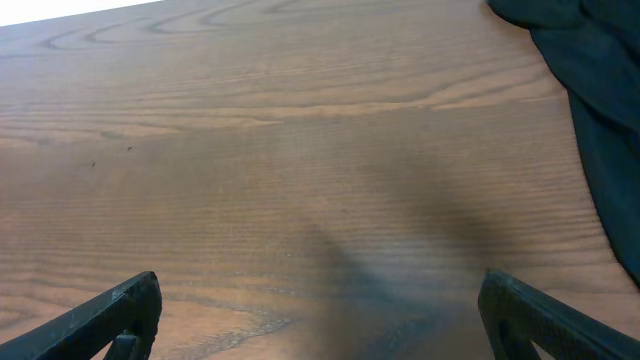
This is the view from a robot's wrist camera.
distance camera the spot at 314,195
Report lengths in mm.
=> About 257 mm from the camera.
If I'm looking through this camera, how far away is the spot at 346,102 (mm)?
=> I'd estimate 318 mm.
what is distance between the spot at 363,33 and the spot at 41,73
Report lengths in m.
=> Estimated: 0.462 m.
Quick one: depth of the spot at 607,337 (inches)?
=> I'd estimate 2.3 in.
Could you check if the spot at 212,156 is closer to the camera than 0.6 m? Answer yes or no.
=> Yes
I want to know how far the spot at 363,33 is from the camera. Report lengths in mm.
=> Close to 389 mm.
